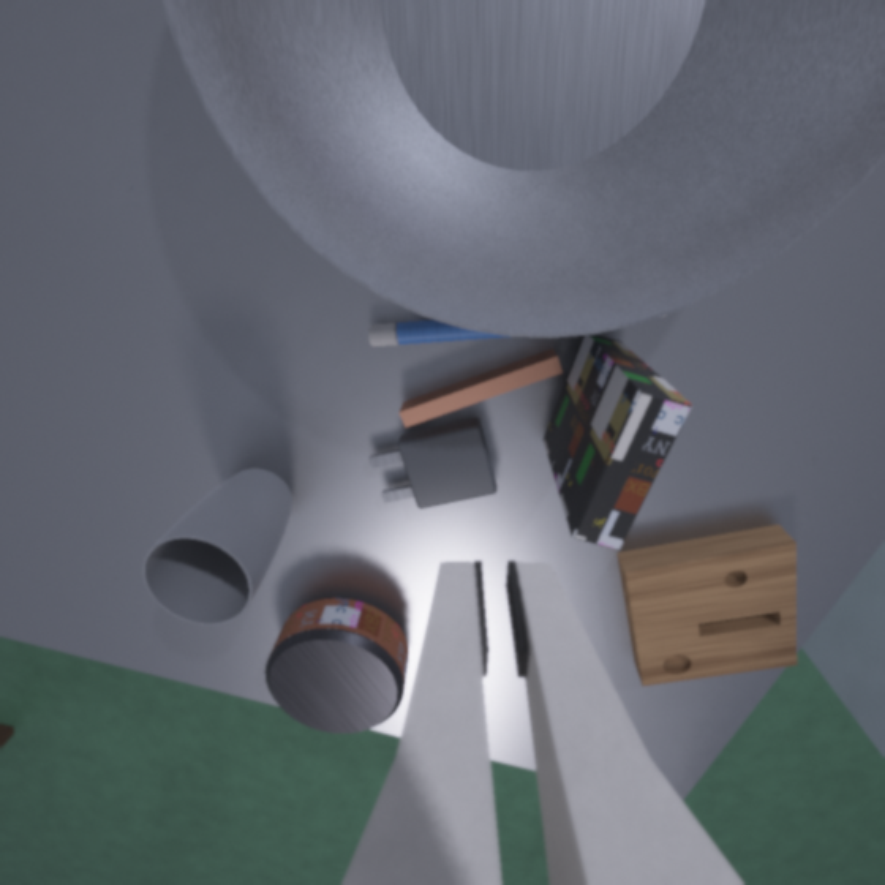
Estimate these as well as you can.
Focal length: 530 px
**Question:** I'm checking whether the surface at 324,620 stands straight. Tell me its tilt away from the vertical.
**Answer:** Around 0 degrees.

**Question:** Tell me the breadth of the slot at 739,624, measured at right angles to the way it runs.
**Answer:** Around 10 millimetres.

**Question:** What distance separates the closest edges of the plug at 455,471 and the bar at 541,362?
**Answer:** Around 8 millimetres.

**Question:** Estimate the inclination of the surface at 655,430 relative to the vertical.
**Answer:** Around 90 degrees.

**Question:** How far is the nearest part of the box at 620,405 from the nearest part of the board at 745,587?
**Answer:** Around 73 millimetres.

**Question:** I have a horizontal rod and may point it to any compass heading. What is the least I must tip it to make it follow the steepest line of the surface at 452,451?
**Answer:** Around 0 degrees.

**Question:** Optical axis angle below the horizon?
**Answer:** Around 66 degrees.

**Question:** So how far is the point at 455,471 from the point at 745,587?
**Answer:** Around 172 millimetres.

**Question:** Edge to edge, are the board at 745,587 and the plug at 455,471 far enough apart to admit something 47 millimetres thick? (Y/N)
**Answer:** Y.

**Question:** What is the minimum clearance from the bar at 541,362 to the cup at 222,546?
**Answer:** Around 80 millimetres.

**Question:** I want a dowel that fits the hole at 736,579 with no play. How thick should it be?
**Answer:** Around 12 millimetres.

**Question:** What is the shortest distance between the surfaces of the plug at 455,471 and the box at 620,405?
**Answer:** Around 29 millimetres.

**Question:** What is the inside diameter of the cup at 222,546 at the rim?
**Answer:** Around 47 millimetres.

